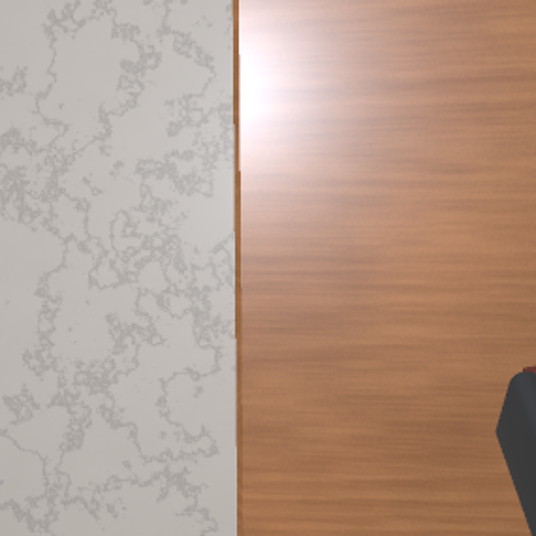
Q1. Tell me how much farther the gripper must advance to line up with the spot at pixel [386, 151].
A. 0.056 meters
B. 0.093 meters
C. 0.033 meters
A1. B.

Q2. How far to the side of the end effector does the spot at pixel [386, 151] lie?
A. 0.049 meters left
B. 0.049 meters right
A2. B.

